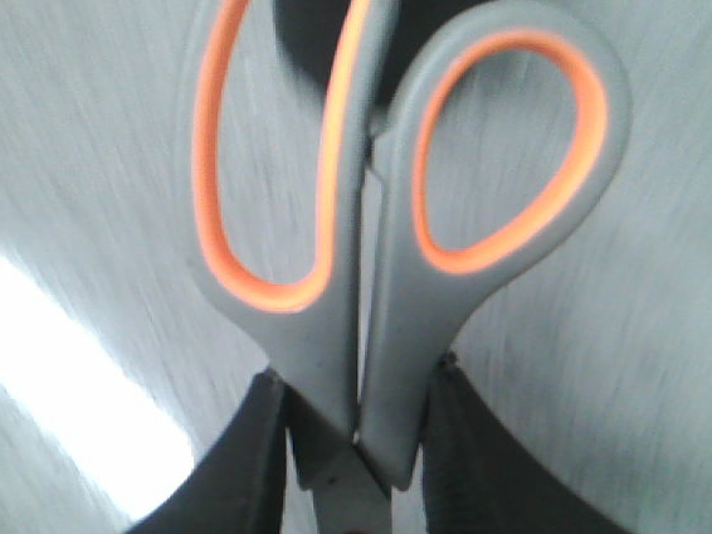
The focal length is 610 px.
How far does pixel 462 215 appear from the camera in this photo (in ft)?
0.78

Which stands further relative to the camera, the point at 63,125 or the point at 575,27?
the point at 63,125

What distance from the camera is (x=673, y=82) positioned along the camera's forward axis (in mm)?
251

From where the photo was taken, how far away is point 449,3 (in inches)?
7.39

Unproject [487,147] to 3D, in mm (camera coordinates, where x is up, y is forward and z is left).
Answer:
(47, 242, -52)

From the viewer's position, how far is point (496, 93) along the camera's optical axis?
0.24 meters

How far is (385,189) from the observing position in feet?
0.36

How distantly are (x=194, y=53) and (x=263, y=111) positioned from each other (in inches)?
5.28

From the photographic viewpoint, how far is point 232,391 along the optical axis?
0.22 metres

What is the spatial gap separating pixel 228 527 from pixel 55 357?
0.17 metres

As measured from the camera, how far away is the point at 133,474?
215 mm

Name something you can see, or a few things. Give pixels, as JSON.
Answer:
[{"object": "scissors", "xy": [366, 238]}]

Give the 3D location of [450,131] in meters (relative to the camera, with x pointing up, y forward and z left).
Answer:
(0.053, 0.241, -0.037)

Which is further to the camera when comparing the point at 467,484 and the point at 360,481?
the point at 360,481

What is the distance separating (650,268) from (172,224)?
0.18 metres

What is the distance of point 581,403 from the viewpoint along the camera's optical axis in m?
0.23

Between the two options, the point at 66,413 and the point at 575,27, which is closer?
the point at 575,27

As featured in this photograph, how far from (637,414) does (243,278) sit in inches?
6.99
